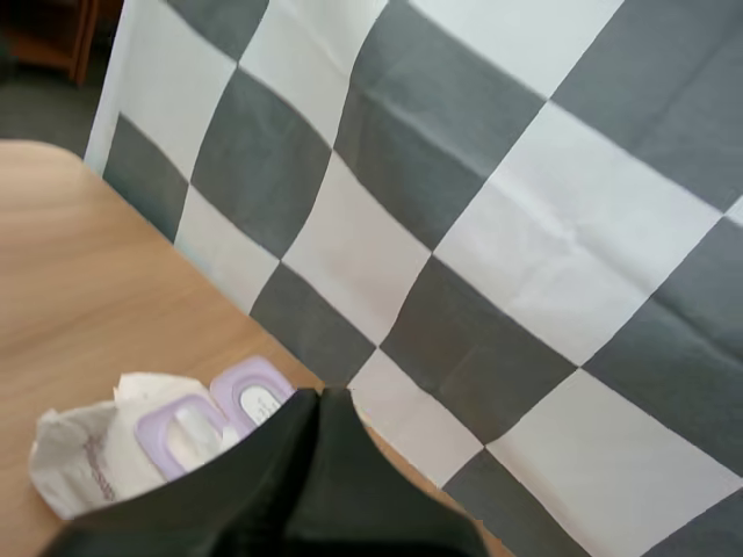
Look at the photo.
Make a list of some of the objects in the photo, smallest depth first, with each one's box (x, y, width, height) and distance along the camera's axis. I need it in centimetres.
1. white paper bag: [29, 372, 180, 147]; 25.1 cm
2. purple plastic case: [135, 395, 94, 85]; 27.8 cm
3. checkered cloth: [87, 0, 656, 557]; 33.2 cm
4. purple plastic case: [210, 356, 85, 83]; 33.9 cm
5. wooden furniture: [0, 142, 322, 415]; 39.4 cm

